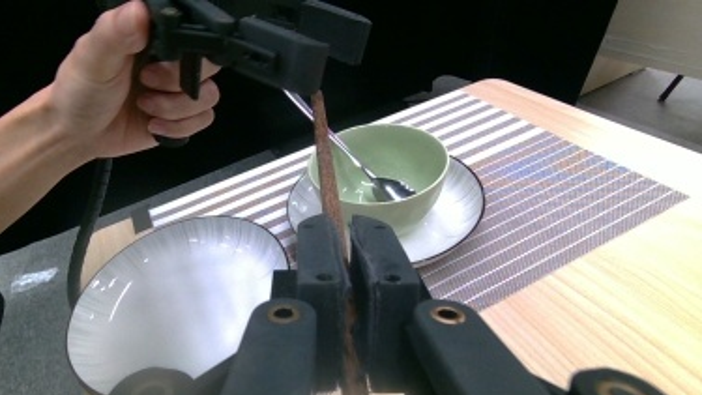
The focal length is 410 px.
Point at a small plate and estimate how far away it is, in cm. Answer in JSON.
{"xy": [169, 302], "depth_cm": 35.0}
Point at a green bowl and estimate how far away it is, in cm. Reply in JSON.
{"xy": [403, 154], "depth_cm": 39.8}
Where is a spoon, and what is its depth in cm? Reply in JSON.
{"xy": [388, 190], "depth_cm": 37.9}
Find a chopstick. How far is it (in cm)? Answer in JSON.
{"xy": [351, 390], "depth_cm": 7.9}
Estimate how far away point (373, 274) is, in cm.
7.8
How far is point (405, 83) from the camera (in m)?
1.649
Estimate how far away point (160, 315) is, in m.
0.341
